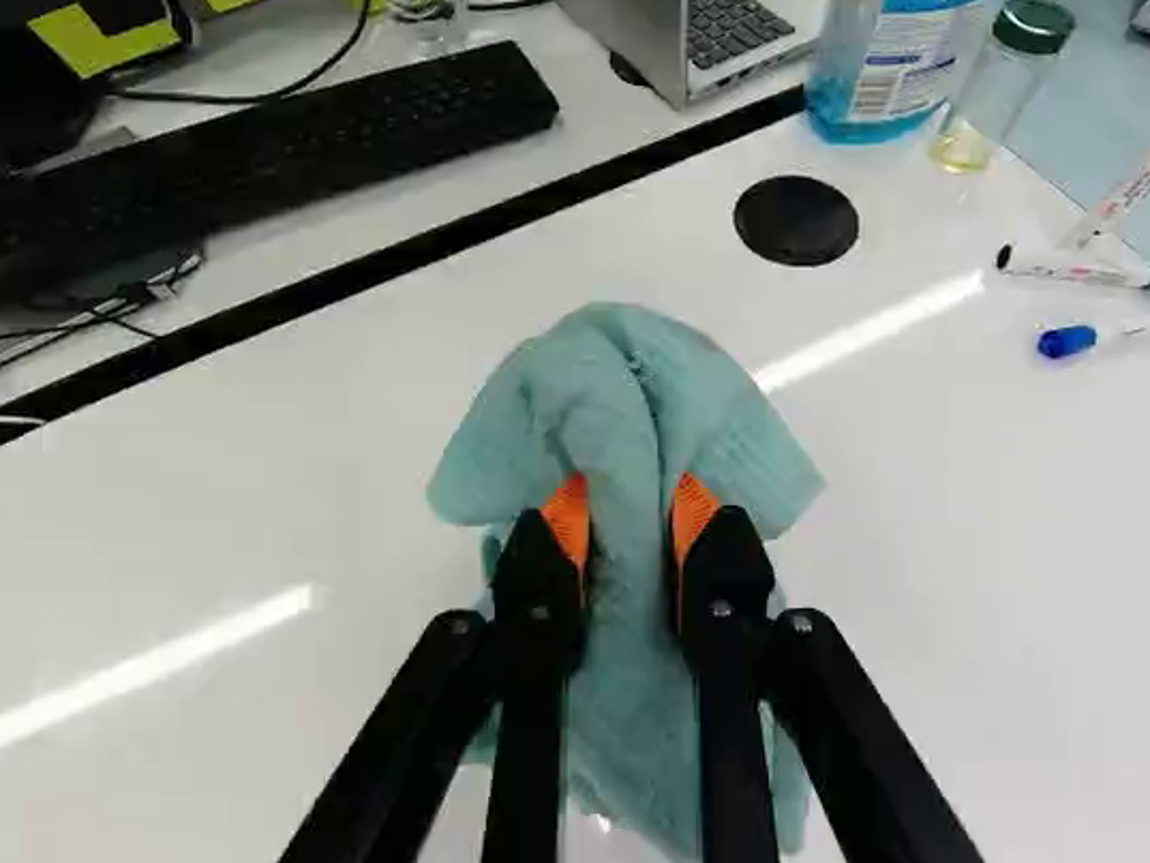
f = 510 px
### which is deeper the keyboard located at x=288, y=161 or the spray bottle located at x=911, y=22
keyboard

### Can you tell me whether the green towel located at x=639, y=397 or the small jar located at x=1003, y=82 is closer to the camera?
green towel

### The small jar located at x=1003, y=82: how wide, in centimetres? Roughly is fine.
4

